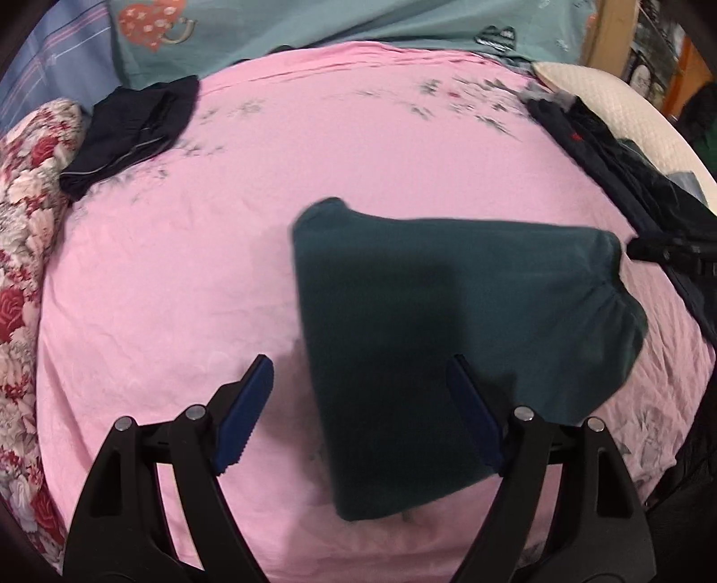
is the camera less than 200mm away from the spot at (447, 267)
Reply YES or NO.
YES.

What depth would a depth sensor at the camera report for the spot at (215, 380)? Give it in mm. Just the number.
163

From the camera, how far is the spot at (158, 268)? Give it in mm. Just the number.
206

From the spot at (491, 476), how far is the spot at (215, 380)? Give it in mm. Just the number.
191

